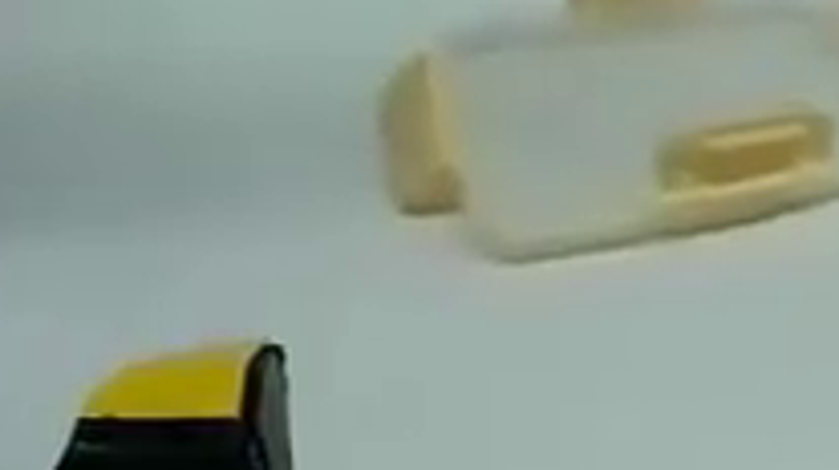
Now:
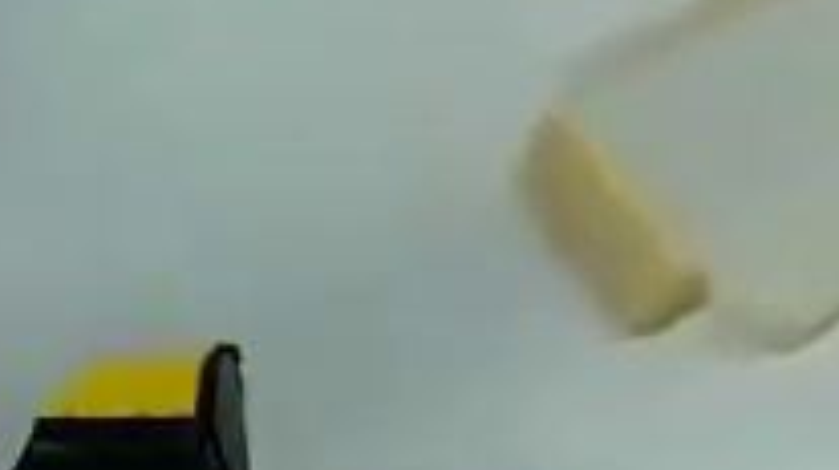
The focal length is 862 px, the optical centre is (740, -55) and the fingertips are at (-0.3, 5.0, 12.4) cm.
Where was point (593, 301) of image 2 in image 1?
[385, 183]
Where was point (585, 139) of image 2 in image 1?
[434, 79]
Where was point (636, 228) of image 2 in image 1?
[433, 139]
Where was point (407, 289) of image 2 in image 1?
[264, 136]
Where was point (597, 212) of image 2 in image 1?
[416, 127]
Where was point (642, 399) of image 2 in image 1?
[384, 258]
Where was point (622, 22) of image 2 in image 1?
[502, 12]
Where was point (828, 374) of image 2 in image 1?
[527, 290]
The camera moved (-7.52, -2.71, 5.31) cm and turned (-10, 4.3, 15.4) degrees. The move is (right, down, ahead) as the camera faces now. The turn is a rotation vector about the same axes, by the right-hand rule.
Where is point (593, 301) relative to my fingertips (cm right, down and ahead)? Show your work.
Match in image 1: (385, 183)
Lens distortion: too large to triangulate
Estimated depth ≈ 19.8 cm
Right of the camera ≈ -3.6 cm
Down from the camera ≈ 8.8 cm
From the fingertips = (right, down, depth) - fingertips = (-3.6, 8.8, 19.8) - (-0.3, 5.0, 12.4) = (-3.3, 3.8, 7.4) cm
If I closed now, would that point be between the fingertips? no
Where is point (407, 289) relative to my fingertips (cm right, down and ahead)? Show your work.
Match in image 1: (264, 136)
Lens distortion: large, but it has little effect on this depth
Without the rotation = (264, 136) rotated by (10, -4.3, -15.4) degrees = (245, 117)
Shift in y = 117 - 289 = -172 px
Pixels from centre = 117 - (-55) = 172 px
Depth = (focal length × move down - pixels from centre × move ahead) / shift = (862 × (-2.71) - 172 × 5.31) / (-172) = (-2336.02 - 913.32) / (-172) = -3249.34 / (-172) = 18.9 cm
Right of the camera ≈ -8.2 cm
Down from the camera ≈ 8.5 cm
From the fingertips = (right, down, depth) - fingertips = (-8.2, 8.5, 18.9) - (-0.3, 5.0, 12.4) = (-7.9, 3.5, 6.5) cm
If I closed now, would that point be between the fingertips? no
